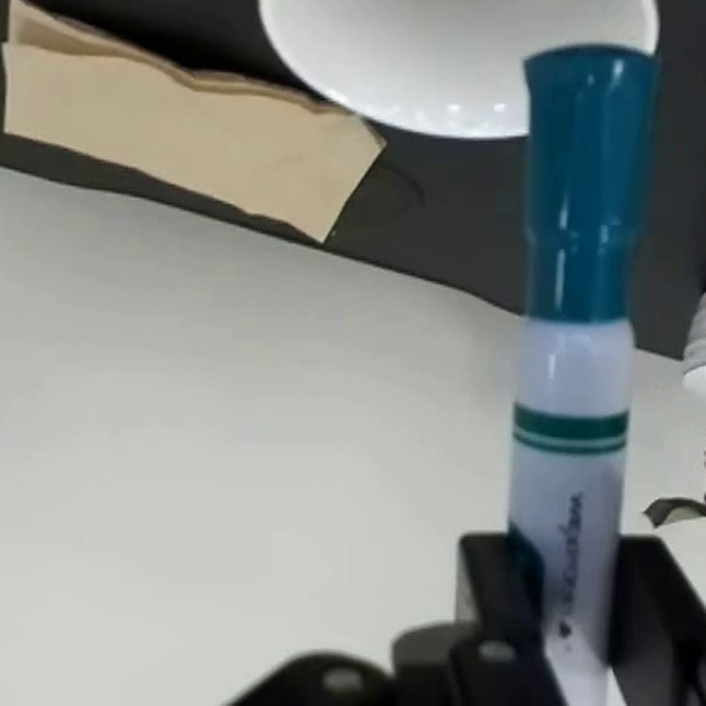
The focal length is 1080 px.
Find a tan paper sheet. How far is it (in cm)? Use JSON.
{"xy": [227, 136], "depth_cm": 49.7}
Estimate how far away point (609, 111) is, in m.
0.14
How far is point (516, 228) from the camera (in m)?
0.56
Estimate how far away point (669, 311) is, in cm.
64.6
